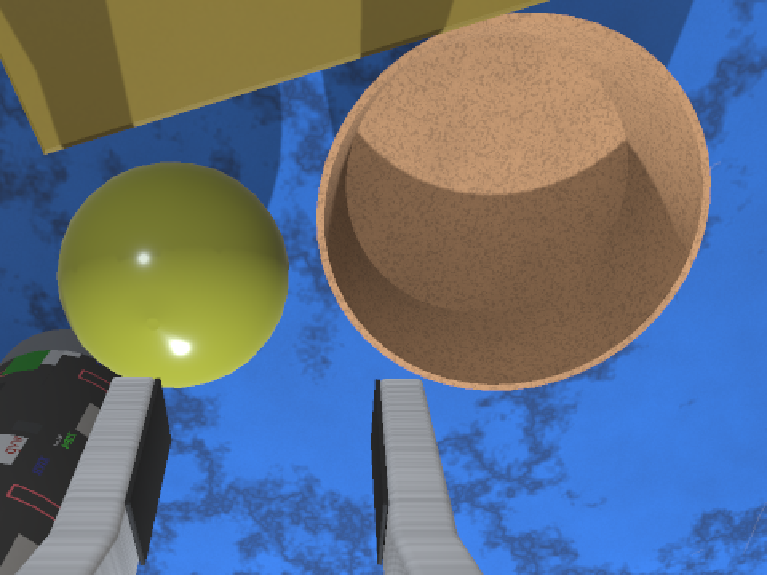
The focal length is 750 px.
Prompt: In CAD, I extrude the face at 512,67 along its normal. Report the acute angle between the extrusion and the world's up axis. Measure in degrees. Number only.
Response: 0

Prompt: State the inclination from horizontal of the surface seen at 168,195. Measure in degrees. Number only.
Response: 63

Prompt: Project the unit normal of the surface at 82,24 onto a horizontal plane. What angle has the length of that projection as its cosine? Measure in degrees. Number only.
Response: 90

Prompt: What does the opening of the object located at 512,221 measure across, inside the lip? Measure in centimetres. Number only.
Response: 10

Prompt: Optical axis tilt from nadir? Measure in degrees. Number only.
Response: 24

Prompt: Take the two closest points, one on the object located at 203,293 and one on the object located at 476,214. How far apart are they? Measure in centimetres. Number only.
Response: 1

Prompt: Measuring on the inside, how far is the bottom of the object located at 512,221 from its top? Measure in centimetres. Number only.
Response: 3

